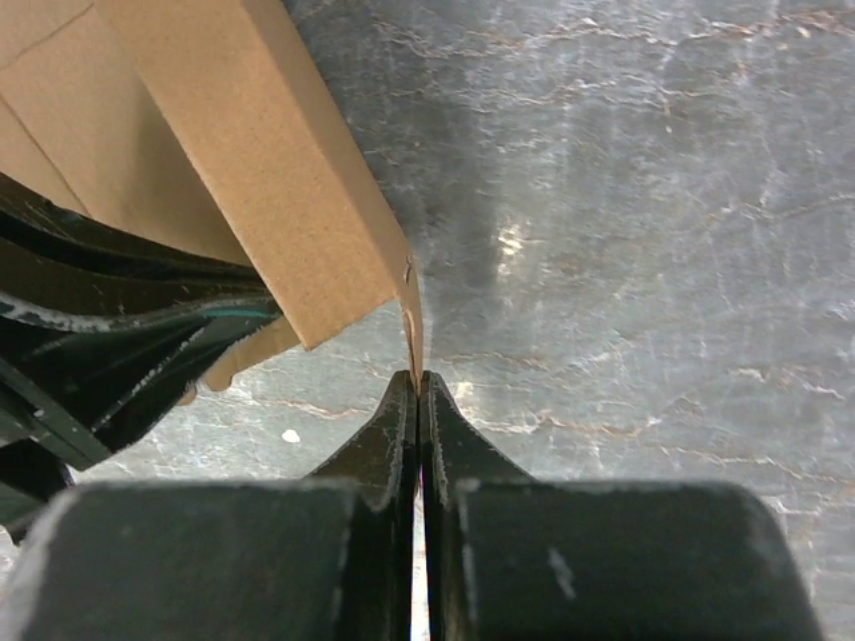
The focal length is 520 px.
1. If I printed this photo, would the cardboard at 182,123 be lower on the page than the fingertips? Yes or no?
No
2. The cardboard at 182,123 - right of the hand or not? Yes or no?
No
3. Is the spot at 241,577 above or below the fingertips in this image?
Below
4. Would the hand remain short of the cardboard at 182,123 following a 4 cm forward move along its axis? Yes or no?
No
